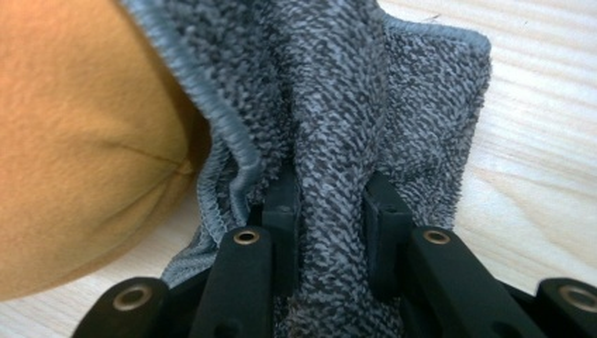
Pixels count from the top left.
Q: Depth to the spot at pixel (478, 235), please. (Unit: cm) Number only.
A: 11.4
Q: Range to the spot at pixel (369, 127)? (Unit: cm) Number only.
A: 7.9
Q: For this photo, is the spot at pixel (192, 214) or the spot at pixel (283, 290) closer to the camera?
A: spot at pixel (283, 290)
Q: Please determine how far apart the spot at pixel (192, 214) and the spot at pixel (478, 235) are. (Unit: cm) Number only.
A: 10.9
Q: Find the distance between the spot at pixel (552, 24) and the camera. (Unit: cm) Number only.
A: 13.4
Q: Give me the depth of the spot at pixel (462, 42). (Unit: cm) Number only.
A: 8.7
